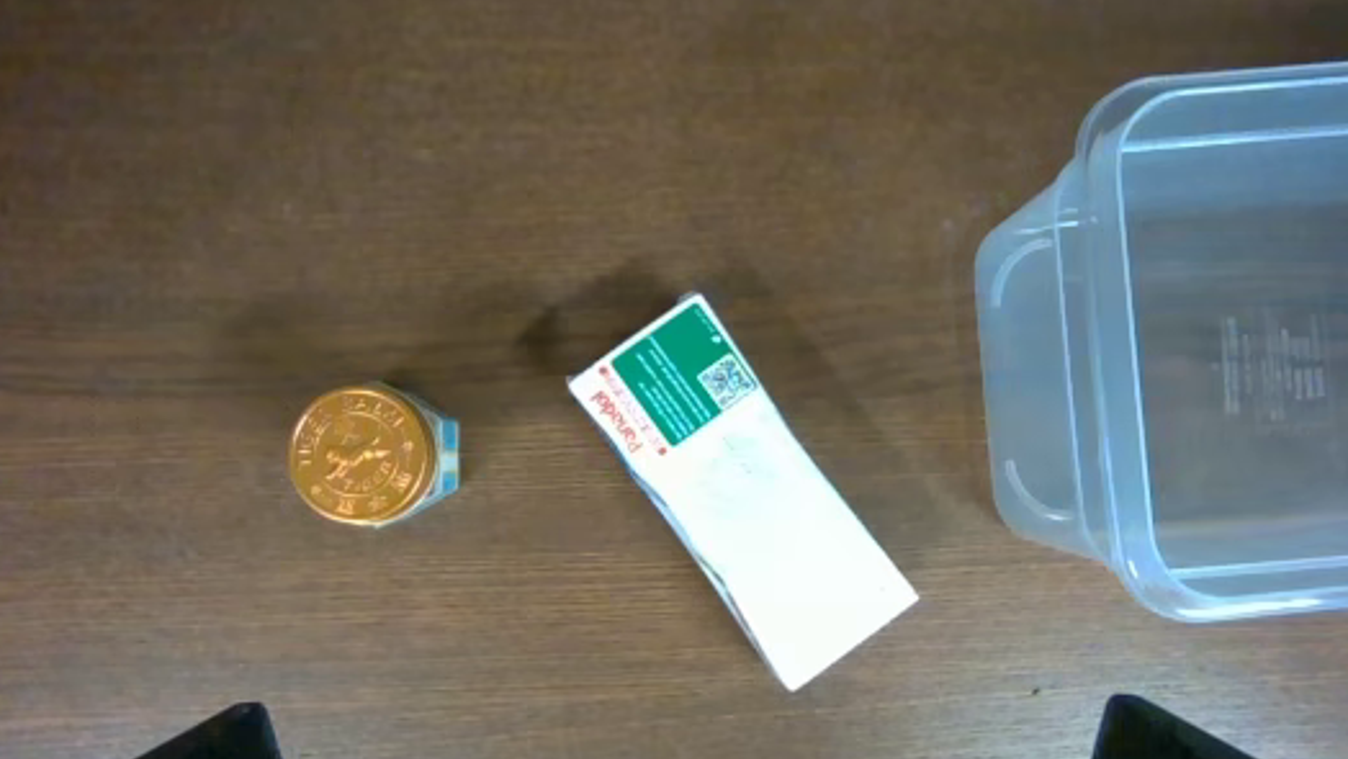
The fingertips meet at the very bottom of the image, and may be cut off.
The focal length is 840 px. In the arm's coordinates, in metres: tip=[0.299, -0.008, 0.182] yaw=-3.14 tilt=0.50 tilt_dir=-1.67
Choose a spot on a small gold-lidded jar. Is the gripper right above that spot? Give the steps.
Small gold-lidded jar: pixel (374, 443)
Spot straight below the gripper: (660, 567)
Offset right in the image ≈ -0.081 m
Offset up in the image ≈ 0.039 m
Image right, in the arm's axes = (cos(yaw), sin(yaw)) = (cos(-3.14), sin(-3.14)) = (-1.000, -0.002)
Image up, in the arm's axes = (-sin(yaw), cos(yaw)) = (0.002, -1.000)
Move = offset right * image right + offset up * image up = -0.081 * (-1.000, -0.002) + 0.039 * (0.002, -1.000) = (0.081, -0.039) m
New position = tip + move = (0.299, -0.008) + (0.081, -0.039) = (0.380, -0.047) m
Distance to move = sqrt(0.081^2 + (-0.039)^2) = 0.090 m
Lined up (within 0.02 m)? 0.090 >= 0.02, so no
